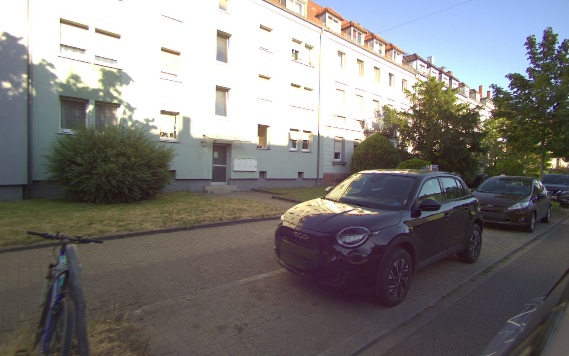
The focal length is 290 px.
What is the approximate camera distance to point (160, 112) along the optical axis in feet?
45.0

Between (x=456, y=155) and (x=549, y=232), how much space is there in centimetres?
1231

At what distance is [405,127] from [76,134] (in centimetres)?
1986

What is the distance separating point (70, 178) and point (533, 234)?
13.4 m

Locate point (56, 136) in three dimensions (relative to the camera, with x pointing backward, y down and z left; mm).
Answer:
(-10907, -1352, 8313)

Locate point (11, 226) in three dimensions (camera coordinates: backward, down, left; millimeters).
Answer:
(-5833, 984, 5330)

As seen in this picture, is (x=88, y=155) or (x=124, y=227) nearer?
(x=124, y=227)

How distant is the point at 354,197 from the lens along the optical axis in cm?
455

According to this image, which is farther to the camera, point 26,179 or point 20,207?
point 26,179

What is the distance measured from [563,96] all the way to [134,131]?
15.3m

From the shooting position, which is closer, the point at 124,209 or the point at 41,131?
the point at 124,209

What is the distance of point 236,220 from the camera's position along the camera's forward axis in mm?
7693

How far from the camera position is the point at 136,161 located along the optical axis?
994cm

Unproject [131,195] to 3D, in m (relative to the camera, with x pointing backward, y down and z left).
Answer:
(-9.87, 0.67, 5.01)

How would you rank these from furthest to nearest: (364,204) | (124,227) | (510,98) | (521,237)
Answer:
(510,98), (521,237), (124,227), (364,204)

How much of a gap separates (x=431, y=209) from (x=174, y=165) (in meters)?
12.1

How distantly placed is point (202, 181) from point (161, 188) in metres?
3.87

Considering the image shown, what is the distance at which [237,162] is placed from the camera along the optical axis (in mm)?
15844

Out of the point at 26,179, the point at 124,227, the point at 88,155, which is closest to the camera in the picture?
the point at 124,227

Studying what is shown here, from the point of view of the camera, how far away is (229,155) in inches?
628

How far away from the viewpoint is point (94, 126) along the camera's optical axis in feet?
38.4

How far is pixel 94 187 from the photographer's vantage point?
9.12 meters

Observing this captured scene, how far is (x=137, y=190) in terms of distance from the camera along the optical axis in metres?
9.70
